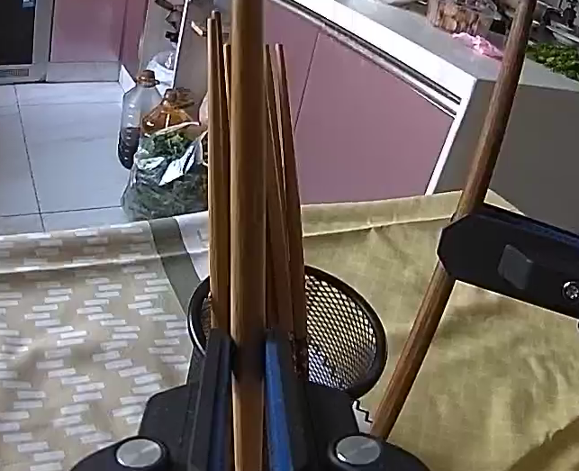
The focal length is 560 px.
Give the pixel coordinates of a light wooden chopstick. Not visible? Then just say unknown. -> x=248, y=124
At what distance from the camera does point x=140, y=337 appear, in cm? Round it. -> 33 centimeters.
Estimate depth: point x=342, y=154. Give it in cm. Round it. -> 109 centimeters.
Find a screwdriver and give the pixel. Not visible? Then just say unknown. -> unknown
